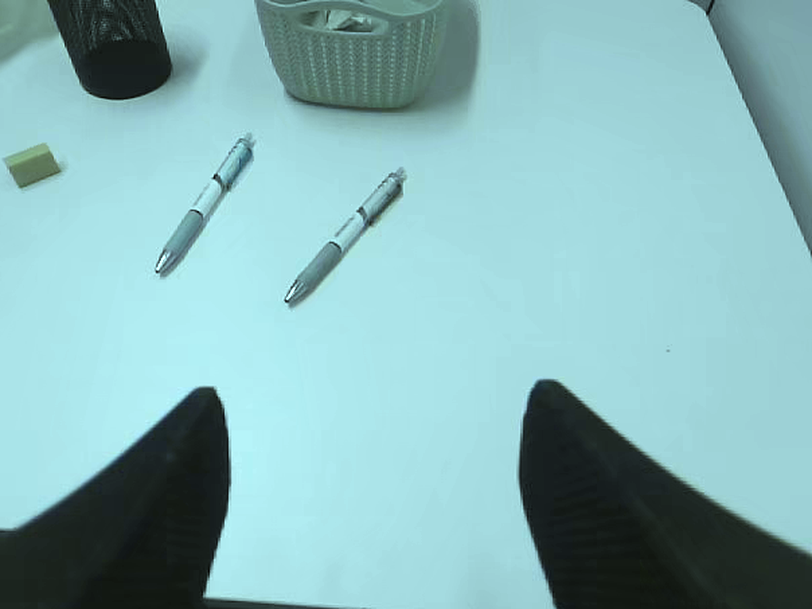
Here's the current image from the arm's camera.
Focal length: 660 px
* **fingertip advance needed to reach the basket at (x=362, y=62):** 43.2 centimetres.
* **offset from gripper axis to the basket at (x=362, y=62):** 0.4 centimetres left and 2.8 centimetres up.
